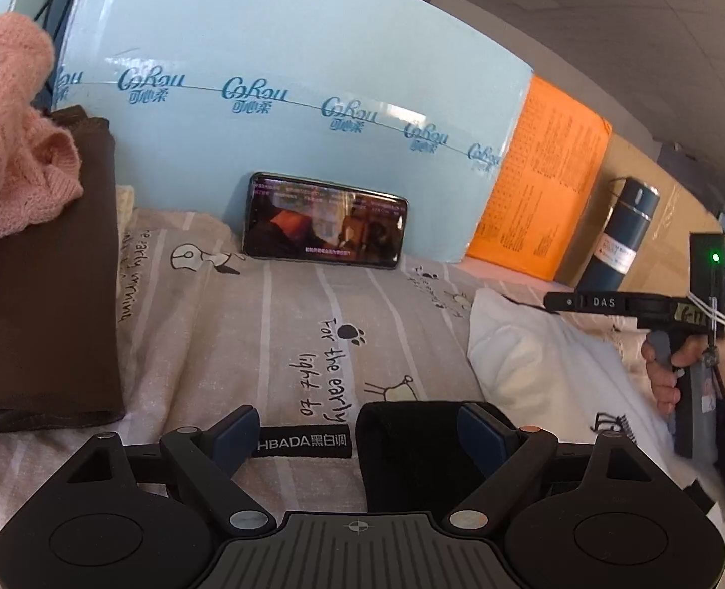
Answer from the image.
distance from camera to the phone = 13.2 inches.
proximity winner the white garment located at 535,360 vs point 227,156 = The white garment located at 535,360.
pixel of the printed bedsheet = 284,325
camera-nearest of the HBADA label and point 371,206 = The HBADA label.
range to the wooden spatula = No wooden spatula visible.
